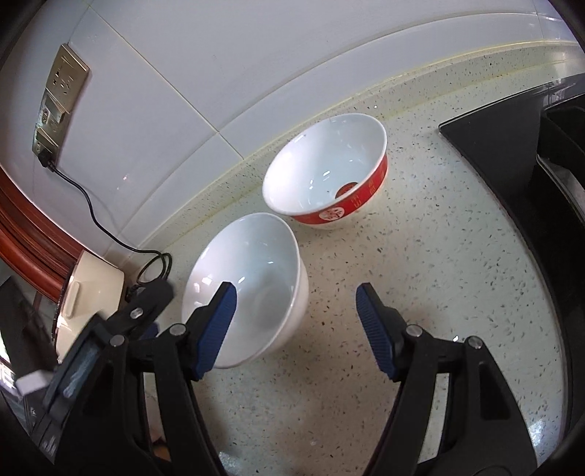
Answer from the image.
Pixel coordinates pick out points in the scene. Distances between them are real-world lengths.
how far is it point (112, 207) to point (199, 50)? about 34.3 cm
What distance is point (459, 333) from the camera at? about 9.8 cm
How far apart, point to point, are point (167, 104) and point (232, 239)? about 20.2 cm
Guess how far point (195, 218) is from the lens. about 35.6 cm
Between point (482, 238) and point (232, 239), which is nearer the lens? point (482, 238)
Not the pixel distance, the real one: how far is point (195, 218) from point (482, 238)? about 38.7 cm
